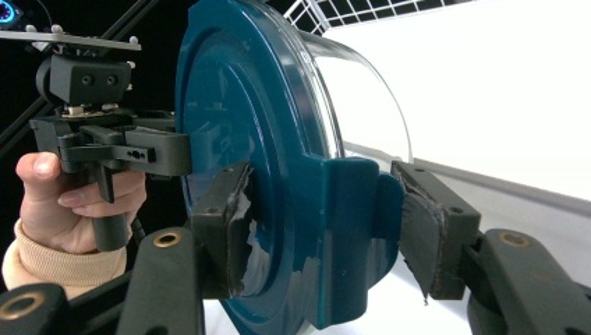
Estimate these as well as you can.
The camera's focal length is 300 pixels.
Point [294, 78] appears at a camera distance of 82 mm.
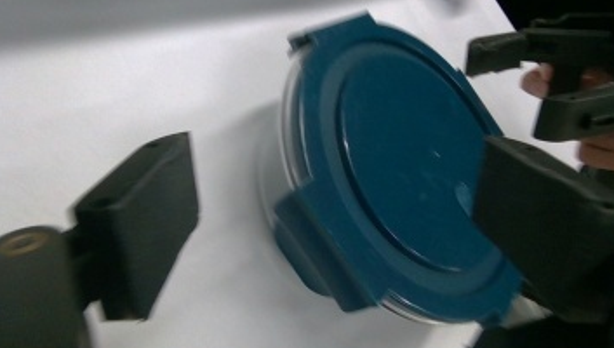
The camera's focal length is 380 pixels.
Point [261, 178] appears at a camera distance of 205 mm.
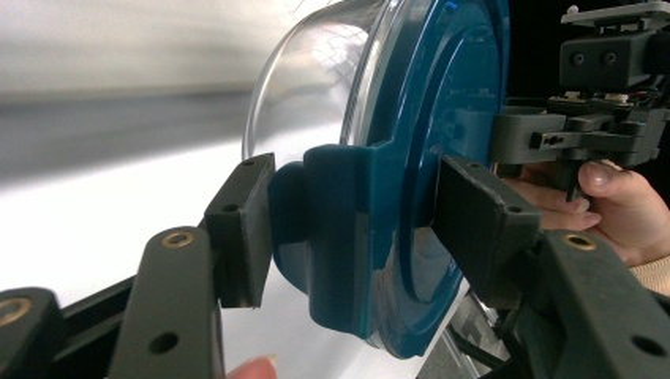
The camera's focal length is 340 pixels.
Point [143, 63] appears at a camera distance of 231 mm.
